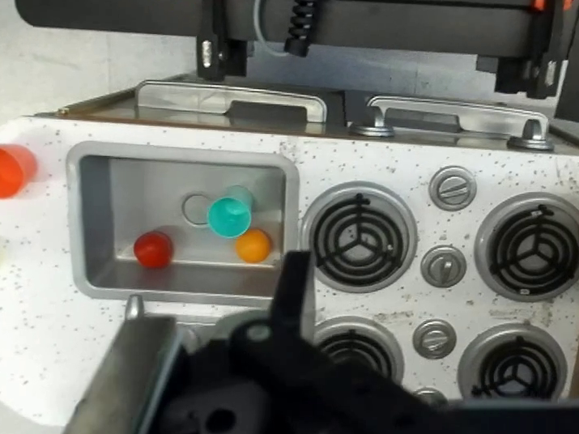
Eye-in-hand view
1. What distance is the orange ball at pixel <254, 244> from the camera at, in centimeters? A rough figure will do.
72 centimeters
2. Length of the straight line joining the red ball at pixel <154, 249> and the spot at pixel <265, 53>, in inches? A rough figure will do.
21 inches
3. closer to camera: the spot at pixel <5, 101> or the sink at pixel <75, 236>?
the sink at pixel <75, 236>
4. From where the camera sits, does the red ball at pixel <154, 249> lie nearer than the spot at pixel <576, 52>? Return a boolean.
false
